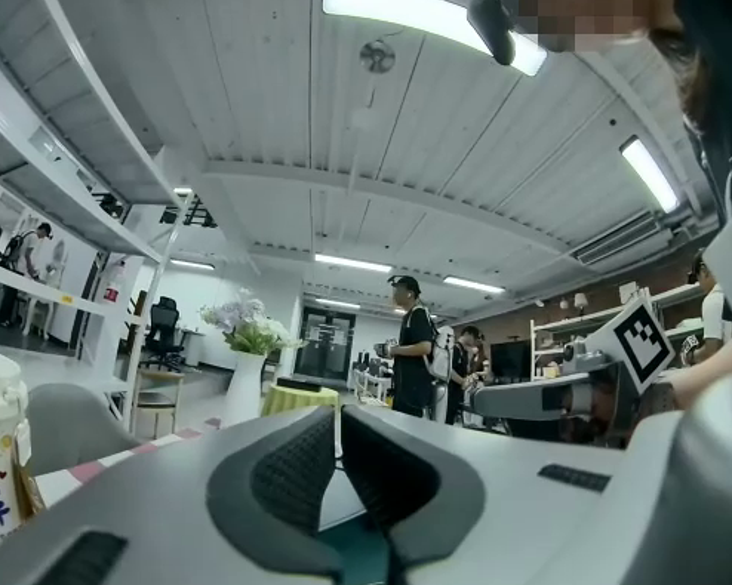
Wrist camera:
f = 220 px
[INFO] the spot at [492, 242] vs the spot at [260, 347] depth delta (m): 2.63
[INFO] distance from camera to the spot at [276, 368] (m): 3.92
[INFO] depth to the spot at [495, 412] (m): 0.16
